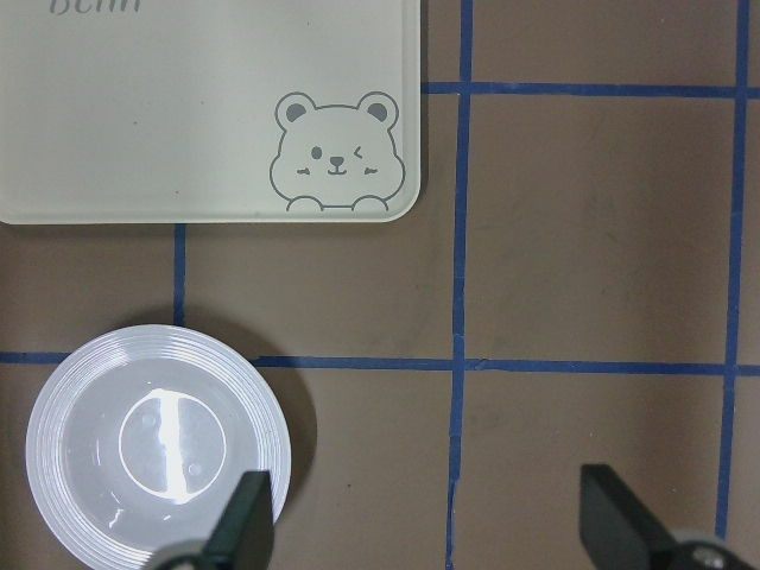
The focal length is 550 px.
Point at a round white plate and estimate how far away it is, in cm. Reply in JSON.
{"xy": [149, 424], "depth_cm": 48.0}
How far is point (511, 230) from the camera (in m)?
0.48
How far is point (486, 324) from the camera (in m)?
0.48
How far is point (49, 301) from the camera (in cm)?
48.5
